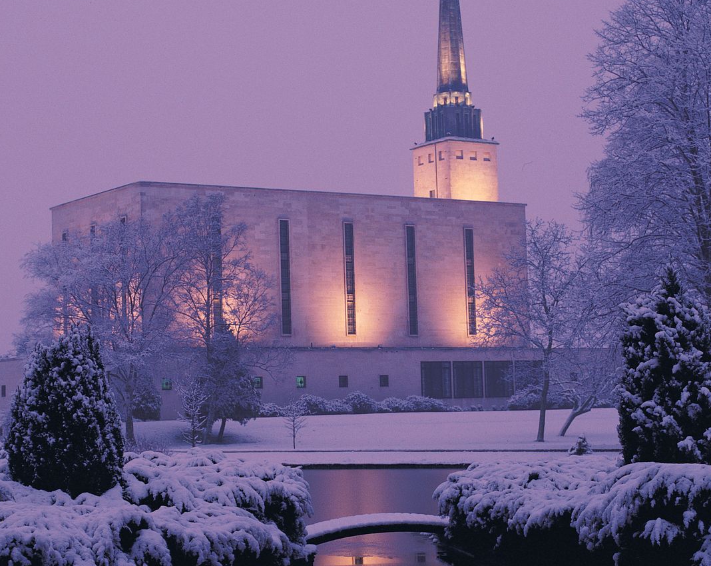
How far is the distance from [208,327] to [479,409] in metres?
23.8

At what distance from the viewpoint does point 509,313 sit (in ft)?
162

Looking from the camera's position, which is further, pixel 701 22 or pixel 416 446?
pixel 416 446

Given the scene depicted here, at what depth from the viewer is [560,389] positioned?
59815mm

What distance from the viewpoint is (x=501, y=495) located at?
1530cm

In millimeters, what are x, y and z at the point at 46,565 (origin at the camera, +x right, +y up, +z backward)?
(-2734, -2486, -10877)

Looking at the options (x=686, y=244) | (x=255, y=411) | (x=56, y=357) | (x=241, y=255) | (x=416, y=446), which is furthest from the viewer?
(x=241, y=255)

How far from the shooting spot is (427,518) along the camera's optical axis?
17713 mm

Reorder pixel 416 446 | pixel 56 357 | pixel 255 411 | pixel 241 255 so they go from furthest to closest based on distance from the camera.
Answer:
pixel 241 255 → pixel 255 411 → pixel 416 446 → pixel 56 357

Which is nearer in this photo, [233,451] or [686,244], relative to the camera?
[686,244]

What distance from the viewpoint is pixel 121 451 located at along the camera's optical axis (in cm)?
1370

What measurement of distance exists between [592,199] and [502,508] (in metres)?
19.3

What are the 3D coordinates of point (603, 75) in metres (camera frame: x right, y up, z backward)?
(6.75, 5.64, -33.51)

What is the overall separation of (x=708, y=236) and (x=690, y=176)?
5.59 feet

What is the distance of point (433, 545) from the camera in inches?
700

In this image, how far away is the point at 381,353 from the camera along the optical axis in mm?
78665

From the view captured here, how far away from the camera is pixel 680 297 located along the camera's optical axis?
14.3m

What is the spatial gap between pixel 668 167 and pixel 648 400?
60.2ft

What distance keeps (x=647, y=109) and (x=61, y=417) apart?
2288 cm

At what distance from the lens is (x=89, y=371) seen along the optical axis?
13.3 metres

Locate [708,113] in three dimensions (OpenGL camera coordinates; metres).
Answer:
(8.91, 4.28, -31.18)

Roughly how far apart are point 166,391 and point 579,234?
33.3m

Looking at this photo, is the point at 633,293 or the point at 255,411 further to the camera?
the point at 255,411
